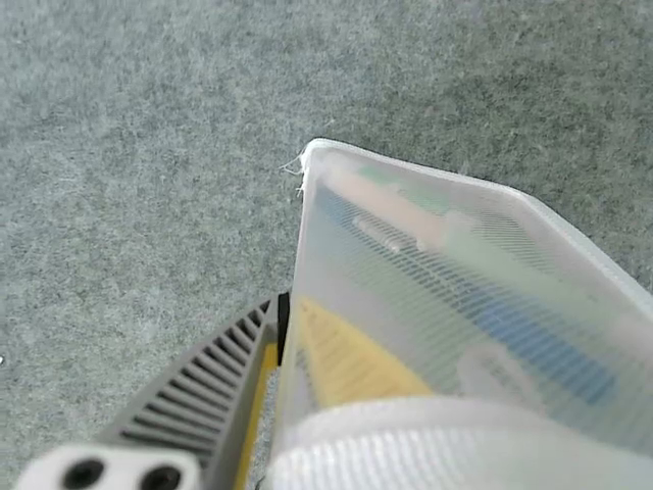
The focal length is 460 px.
What's the camera depth reading for the spot at (164, 228)? A rough figure will do. Don't use digits.
twenty-three centimetres
Report the depth value at the spot at (32, 323). A rough figure will do. Don't use digits.
twenty-five centimetres
In this picture, how far from the camera is the spot at (124, 165)? A rough figure will do. Don't use digits.
twenty-two centimetres
